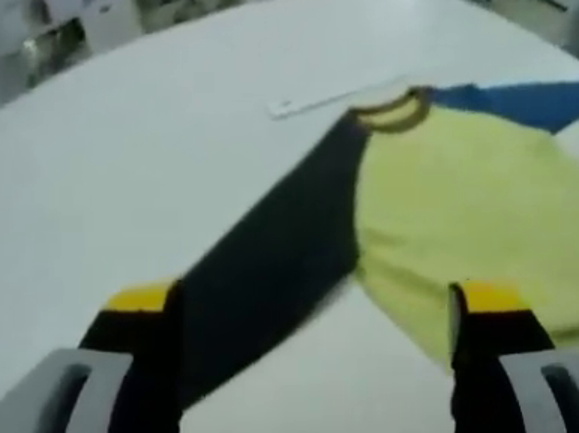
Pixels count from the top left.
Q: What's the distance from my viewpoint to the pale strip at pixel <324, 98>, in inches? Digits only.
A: 18.1
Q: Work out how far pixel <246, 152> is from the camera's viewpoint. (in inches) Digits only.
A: 16.1
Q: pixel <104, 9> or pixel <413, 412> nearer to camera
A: pixel <413, 412>
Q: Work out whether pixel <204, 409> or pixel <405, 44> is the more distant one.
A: pixel <405, 44>
